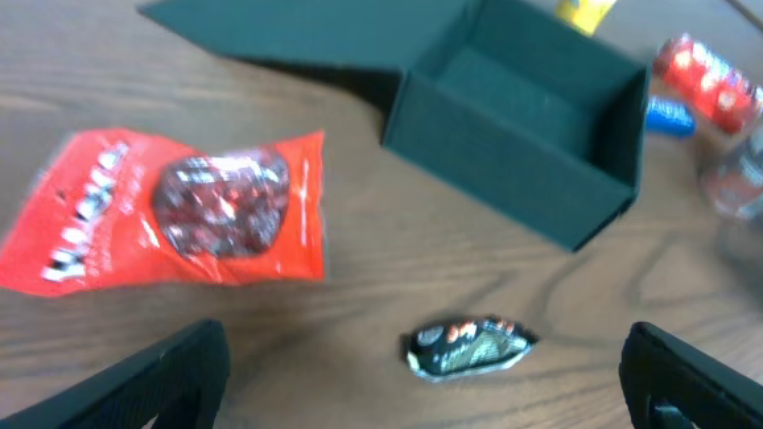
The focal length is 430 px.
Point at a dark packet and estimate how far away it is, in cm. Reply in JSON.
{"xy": [466, 347], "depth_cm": 25.1}
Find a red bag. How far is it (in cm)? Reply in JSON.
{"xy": [147, 213], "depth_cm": 22.9}
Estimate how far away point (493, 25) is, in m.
0.45
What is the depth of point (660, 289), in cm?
35.6
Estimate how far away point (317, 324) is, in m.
0.26
